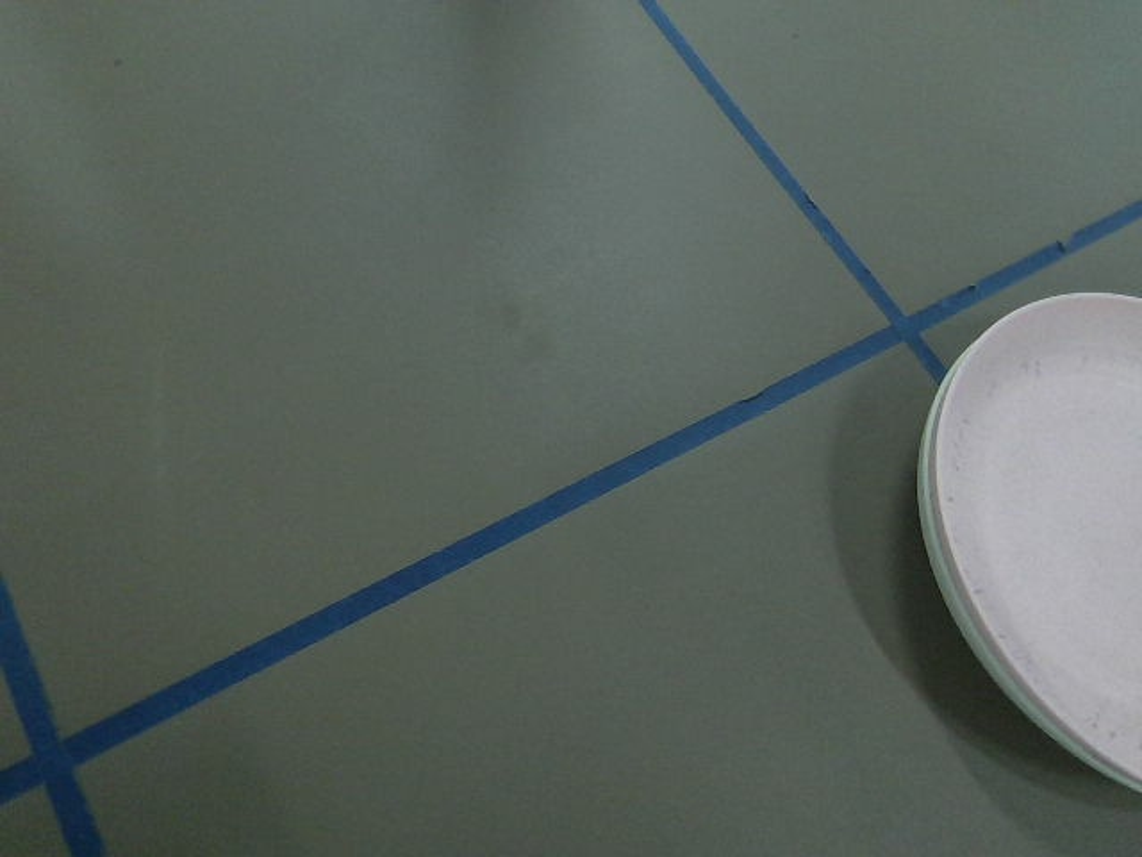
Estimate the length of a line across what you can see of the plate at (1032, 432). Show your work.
Actual size ≈ 18.0 cm
Edges: (1030, 306), (1030, 716)
Size in pixels = 716 - 306 = 410 px
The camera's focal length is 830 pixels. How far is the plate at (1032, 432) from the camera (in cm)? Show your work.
Distance = focal length · actual size / size in pixels = 830 · 18.0 / 410 = 36.4 cm
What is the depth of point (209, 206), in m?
0.36
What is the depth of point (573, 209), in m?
0.40
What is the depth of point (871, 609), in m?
0.34
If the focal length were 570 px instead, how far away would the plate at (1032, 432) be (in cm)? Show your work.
Distance = focal length · actual size / size in pixels = 570 · 18.0 / 410 = 25.0 cm
